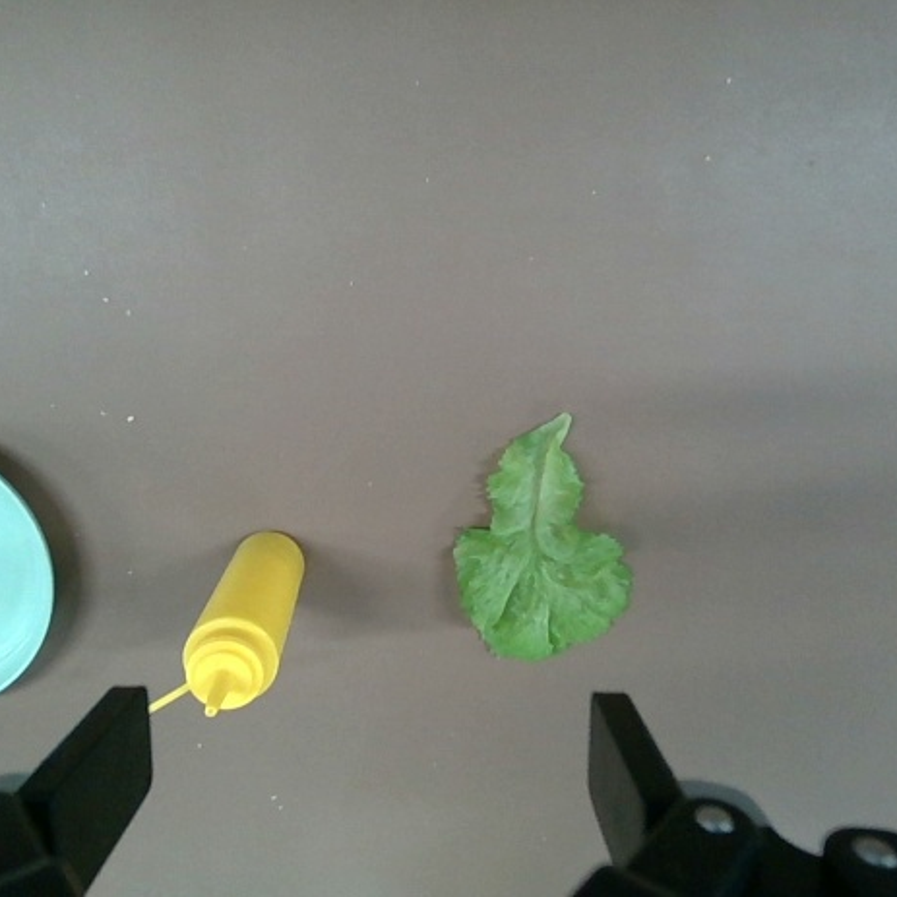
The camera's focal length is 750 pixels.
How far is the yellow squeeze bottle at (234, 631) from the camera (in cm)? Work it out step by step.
True size ≈ 4.6 cm
Edge pixels: (202, 614), (279, 656)
Size in pixels = √((279 − 202)² + (656 − 614)²) = 88 px
Distance from the camera = focal length × true size ÷ size in pixels = 750 × 4.6 ÷ 88 = 39.2 cm
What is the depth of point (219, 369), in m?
0.480
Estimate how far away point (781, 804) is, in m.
0.554
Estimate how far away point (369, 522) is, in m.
0.503
